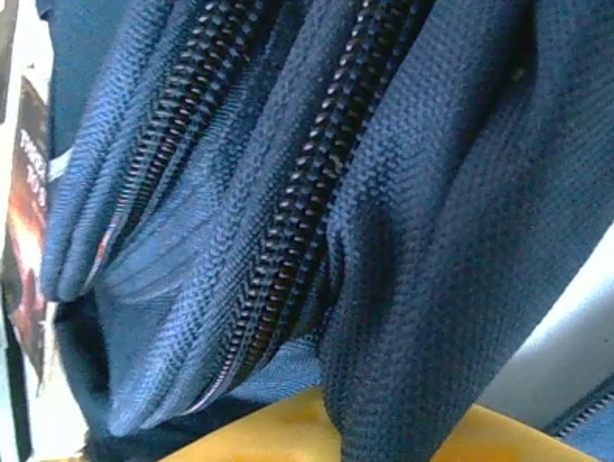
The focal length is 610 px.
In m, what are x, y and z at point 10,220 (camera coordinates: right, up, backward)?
(-0.248, 0.010, -0.531)

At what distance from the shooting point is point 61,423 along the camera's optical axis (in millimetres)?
521

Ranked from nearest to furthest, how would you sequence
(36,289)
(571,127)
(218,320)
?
1. (571,127)
2. (218,320)
3. (36,289)

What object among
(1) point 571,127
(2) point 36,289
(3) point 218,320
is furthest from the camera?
(2) point 36,289

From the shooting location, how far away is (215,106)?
0.087m

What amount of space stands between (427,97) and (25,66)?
0.474 m

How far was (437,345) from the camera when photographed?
0.065 m

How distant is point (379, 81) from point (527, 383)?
0.134 meters

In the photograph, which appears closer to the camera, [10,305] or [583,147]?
[583,147]

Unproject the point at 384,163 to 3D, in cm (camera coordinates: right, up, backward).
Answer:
(0.9, 0.8, -7.0)

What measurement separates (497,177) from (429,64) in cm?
1.5

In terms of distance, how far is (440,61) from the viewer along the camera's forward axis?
0.218ft

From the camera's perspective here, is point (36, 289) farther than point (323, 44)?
Yes

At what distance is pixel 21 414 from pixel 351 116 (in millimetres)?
597

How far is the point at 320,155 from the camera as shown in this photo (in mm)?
74

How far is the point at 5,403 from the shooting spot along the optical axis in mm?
569

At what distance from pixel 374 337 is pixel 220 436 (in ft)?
0.074

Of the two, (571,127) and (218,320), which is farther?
(218,320)

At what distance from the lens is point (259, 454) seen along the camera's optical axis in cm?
7.4

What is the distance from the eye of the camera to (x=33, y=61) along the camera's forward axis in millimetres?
463

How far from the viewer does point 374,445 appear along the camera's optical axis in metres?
0.066

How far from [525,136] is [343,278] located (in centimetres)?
2.7

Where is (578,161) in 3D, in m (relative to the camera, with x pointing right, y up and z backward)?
(0.029, 0.007, -0.063)
